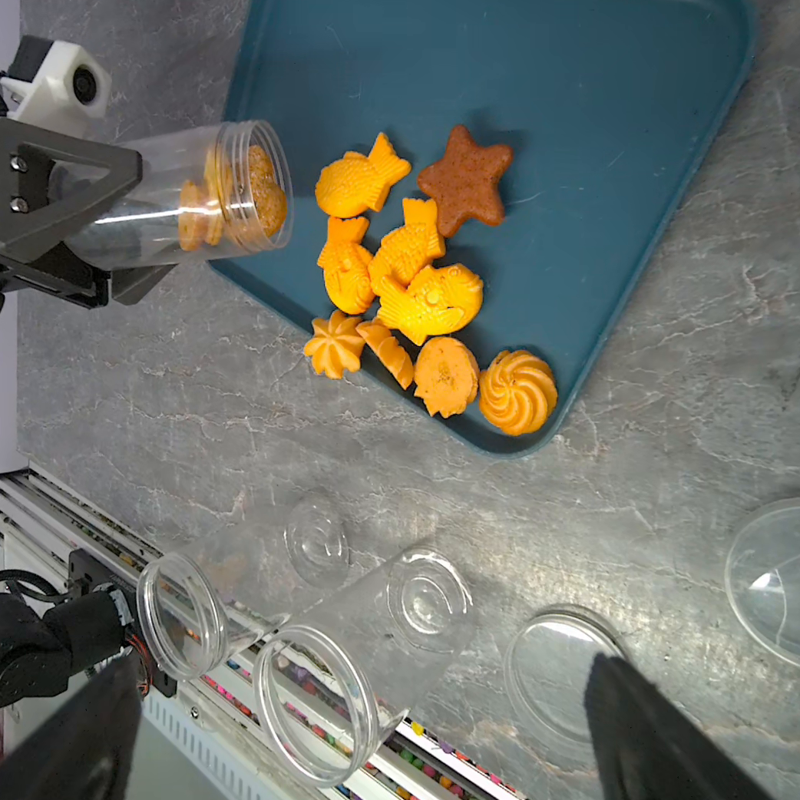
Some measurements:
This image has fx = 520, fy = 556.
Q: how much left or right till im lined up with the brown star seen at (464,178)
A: right: 51 millimeters
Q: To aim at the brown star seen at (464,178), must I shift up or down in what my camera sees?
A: up
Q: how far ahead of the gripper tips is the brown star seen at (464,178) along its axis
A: 227 millimeters
